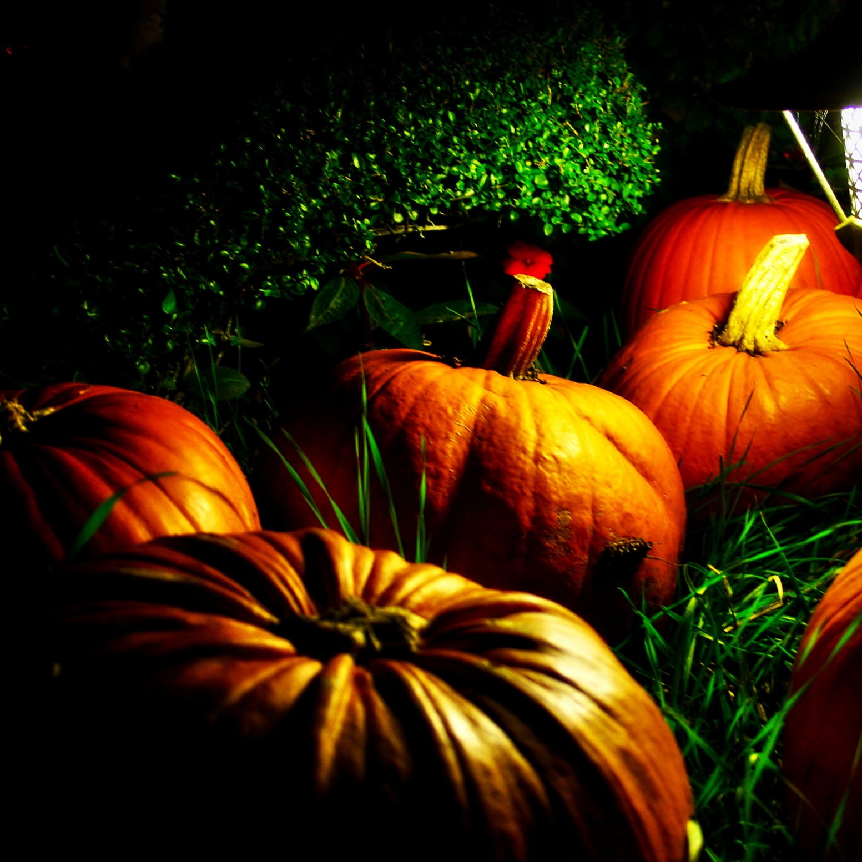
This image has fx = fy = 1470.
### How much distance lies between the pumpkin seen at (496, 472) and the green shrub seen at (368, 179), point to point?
about 0.282 m

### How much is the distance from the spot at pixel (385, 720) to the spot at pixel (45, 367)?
about 0.538 m

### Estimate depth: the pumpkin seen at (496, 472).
about 0.969 m

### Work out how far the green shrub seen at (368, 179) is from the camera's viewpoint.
about 1.112 m

